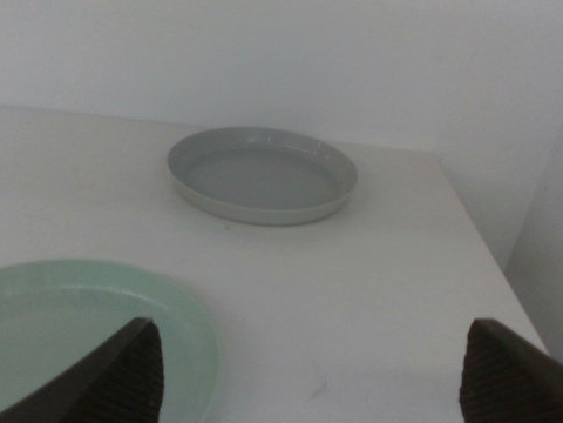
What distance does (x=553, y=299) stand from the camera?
63.0cm

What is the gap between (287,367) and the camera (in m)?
0.328

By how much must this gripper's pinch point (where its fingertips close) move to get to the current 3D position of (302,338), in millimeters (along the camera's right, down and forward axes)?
(5, 53, 231)

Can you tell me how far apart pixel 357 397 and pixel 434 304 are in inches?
4.70

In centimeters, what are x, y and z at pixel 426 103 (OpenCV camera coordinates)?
(17.4, -12.9, 63.8)

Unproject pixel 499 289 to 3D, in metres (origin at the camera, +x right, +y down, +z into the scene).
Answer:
(0.175, 0.063, 0.427)

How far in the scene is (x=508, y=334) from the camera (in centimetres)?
10.4

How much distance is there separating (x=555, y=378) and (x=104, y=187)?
460 mm

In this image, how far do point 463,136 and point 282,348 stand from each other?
1.417 ft

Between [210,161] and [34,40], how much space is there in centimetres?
24.3

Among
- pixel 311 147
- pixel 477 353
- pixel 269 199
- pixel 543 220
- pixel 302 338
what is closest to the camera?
pixel 477 353

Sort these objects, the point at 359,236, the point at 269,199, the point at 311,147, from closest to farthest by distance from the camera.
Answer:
the point at 359,236
the point at 269,199
the point at 311,147

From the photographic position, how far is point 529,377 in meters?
0.090

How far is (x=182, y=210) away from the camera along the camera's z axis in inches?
18.66

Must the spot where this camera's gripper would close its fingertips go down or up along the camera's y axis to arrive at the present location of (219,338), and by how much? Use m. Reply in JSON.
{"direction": "down", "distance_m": 0.046}

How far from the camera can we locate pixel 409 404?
315 mm

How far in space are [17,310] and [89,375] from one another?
0.285 metres

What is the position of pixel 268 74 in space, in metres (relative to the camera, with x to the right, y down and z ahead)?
(-0.016, -0.160, 0.620)

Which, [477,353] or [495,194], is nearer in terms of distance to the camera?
[477,353]

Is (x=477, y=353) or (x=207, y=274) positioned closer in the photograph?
(x=477, y=353)

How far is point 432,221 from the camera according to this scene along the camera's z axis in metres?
0.512

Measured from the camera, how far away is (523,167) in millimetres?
682

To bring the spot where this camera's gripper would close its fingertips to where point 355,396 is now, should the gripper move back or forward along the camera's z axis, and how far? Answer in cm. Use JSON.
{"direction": "forward", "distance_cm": 19.6}

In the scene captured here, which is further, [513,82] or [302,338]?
[513,82]

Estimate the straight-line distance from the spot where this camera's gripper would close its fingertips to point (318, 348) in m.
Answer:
0.233

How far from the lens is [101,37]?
597 millimetres

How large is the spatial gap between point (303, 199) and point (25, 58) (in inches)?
14.24
